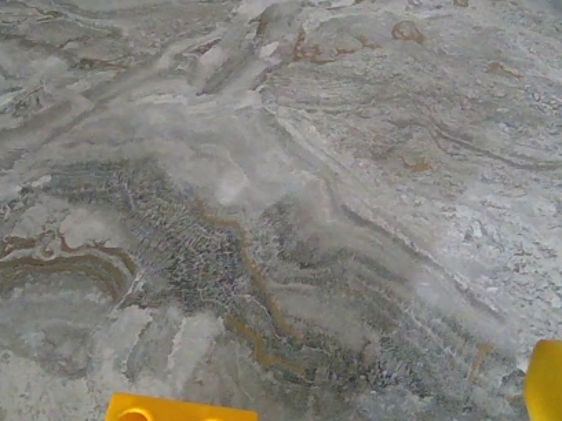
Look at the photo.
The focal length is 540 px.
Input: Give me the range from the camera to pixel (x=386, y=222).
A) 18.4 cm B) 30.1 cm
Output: A) 18.4 cm
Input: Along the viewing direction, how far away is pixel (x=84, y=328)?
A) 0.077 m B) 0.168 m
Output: B) 0.168 m
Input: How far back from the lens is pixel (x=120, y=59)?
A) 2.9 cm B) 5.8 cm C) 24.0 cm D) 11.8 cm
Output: C) 24.0 cm
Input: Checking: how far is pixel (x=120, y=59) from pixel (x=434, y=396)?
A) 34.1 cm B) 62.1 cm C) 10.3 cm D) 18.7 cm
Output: D) 18.7 cm
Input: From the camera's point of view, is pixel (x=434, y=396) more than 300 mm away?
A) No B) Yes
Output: A) No
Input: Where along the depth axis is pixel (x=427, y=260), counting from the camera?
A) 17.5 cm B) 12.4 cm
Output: A) 17.5 cm
